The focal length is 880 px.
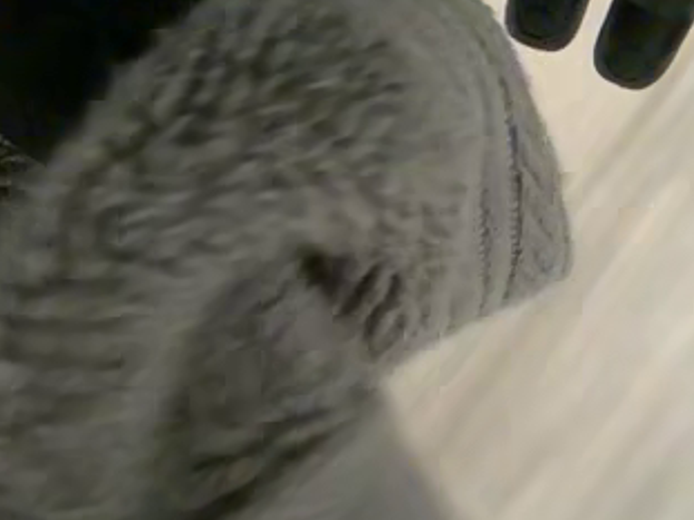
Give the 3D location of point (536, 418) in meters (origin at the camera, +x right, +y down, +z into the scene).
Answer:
(0.126, 0.106, 0.596)

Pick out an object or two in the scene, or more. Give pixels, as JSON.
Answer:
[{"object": "towel", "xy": [143, 304]}]

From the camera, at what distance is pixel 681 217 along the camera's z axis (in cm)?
61.0

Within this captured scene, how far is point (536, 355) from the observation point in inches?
24.05

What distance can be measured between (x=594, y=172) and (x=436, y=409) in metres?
0.203

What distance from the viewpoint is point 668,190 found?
617 millimetres

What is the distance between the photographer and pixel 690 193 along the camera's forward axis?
0.612 metres

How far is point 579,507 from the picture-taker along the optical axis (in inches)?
22.36

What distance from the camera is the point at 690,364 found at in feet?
1.897

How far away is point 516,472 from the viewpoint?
1.928ft

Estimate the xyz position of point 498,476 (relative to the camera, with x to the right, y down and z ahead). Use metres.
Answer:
(0.100, 0.144, 0.591)

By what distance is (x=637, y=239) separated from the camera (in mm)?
615
